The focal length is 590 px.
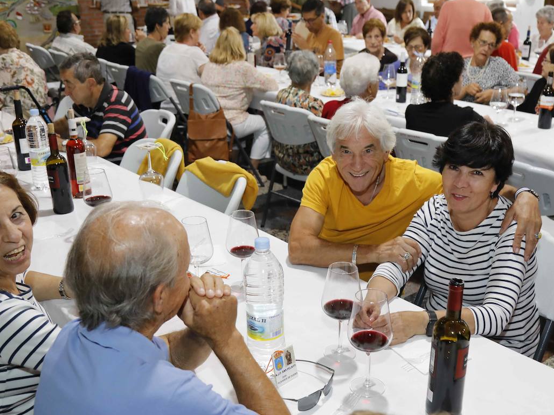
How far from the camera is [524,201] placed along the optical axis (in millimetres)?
1849

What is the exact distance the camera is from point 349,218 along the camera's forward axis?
94.6 inches

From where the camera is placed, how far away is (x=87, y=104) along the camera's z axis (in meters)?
3.58

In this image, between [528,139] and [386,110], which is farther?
[386,110]

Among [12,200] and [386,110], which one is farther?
[386,110]

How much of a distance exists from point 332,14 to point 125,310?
8.05 meters

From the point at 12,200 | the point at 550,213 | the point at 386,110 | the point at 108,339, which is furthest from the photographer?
the point at 386,110

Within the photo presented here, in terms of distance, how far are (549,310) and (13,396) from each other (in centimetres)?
158

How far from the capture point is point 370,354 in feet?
5.03

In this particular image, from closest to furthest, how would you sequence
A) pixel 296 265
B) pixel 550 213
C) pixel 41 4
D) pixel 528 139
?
1. pixel 296 265
2. pixel 550 213
3. pixel 528 139
4. pixel 41 4

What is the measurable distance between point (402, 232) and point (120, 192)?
1287 mm

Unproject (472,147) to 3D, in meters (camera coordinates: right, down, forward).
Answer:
(0.61, -0.19, 1.83)

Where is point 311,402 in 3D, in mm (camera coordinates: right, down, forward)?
(78, 447, 1345)

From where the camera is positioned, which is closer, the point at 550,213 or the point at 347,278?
the point at 347,278

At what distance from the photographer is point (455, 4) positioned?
5791 millimetres

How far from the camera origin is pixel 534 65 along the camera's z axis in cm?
627

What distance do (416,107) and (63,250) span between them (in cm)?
223

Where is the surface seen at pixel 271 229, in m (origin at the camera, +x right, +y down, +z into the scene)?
(-0.04, 0.16, 4.34)

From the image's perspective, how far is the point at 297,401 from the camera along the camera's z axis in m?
1.35

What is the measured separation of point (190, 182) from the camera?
115 inches

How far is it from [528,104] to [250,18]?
4.53 meters

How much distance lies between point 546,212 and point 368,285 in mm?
1456

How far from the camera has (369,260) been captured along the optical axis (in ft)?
6.99
